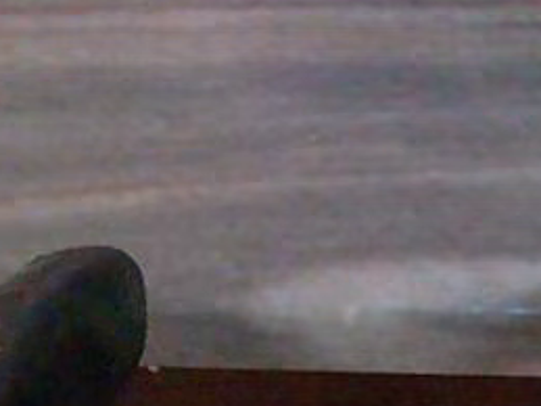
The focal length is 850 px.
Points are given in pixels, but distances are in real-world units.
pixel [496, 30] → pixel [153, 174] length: 82mm
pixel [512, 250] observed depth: 137mm
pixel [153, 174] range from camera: 150mm
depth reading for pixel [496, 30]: 181mm
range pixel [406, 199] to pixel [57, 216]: 57mm
